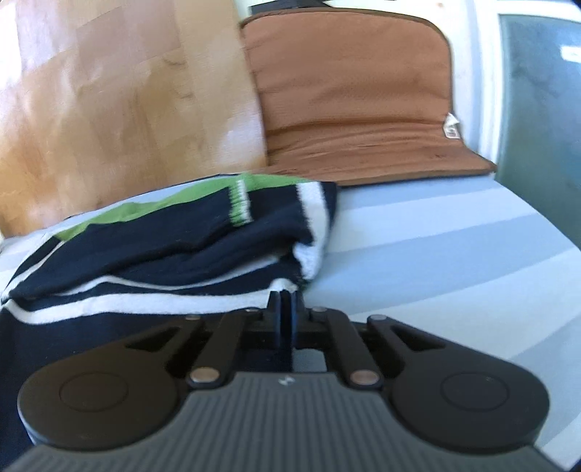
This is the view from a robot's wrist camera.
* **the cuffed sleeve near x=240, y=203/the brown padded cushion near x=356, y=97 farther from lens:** the brown padded cushion
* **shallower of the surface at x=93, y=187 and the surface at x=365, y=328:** the surface at x=365, y=328
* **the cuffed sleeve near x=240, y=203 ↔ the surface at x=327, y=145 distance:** 19.6 centimeters
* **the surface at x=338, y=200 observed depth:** 26.3 centimeters
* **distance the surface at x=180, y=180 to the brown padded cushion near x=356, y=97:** 31.2 centimeters
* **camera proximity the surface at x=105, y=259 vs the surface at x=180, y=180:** the surface at x=105, y=259
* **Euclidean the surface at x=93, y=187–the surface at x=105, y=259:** 31.2 centimeters
